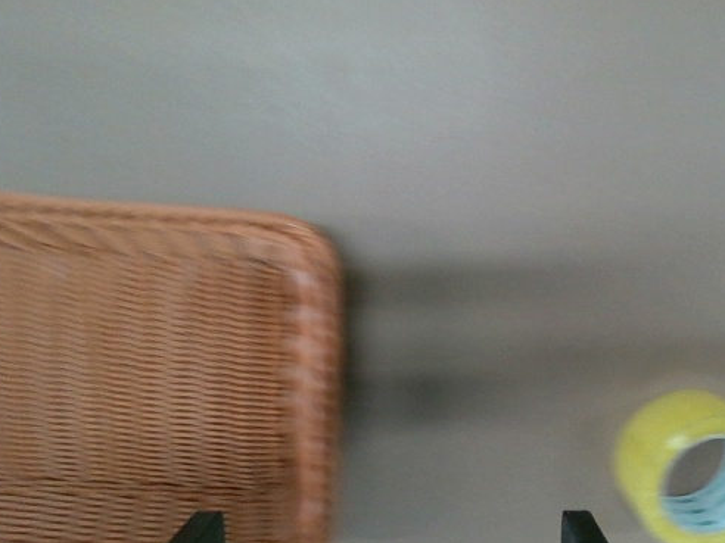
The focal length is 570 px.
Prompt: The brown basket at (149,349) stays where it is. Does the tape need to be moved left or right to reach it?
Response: left

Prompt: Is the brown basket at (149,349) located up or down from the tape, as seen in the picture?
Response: up

